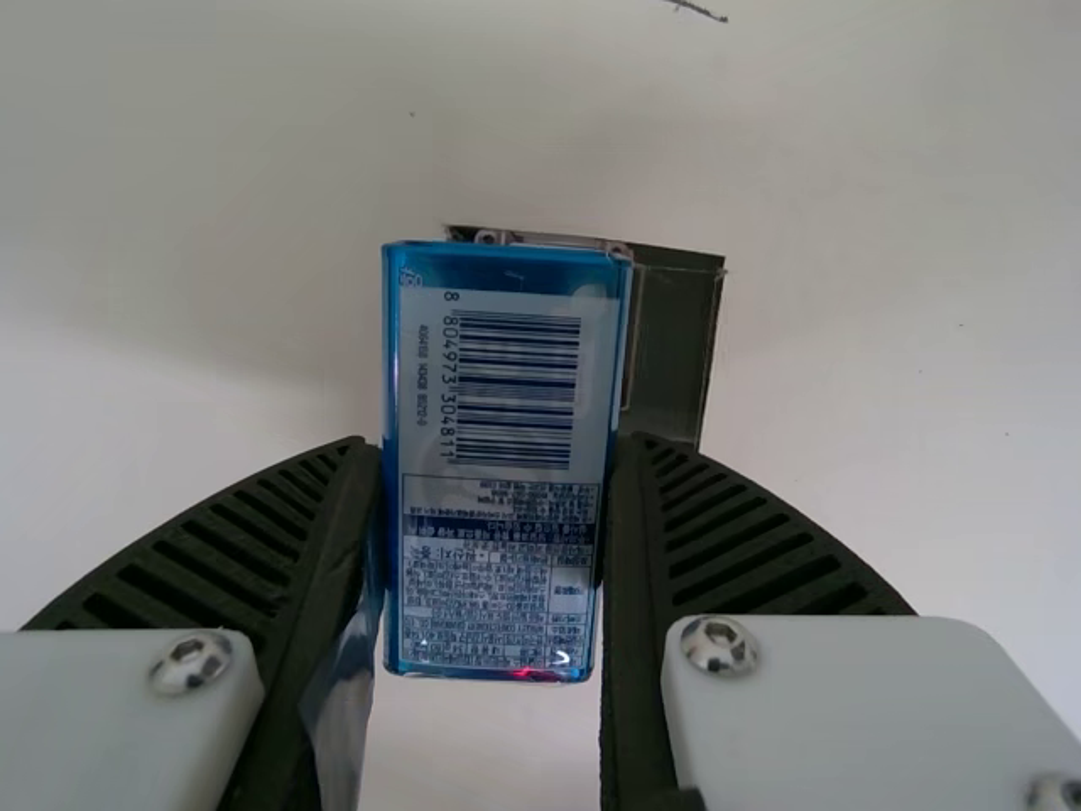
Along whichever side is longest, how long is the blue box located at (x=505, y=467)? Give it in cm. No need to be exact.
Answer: Estimated 8 cm.
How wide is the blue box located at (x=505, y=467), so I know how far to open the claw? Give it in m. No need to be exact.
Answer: I'd say 0.04 m.
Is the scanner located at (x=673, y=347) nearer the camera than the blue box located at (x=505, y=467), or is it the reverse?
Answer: The blue box is the nearer one.
